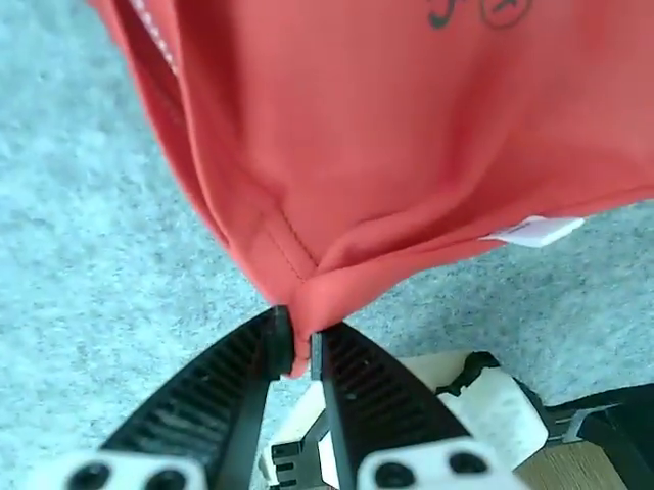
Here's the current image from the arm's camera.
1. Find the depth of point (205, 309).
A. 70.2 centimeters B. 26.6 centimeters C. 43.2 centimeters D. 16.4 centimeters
D.
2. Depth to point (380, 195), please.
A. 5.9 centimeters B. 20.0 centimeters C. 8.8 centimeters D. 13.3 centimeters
D.
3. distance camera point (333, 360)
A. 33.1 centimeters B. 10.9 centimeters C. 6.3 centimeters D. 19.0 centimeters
B.
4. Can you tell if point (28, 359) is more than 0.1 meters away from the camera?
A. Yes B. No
A.
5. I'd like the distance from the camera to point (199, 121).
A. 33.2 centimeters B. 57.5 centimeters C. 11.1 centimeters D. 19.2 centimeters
C.
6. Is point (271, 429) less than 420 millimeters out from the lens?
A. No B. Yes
B.
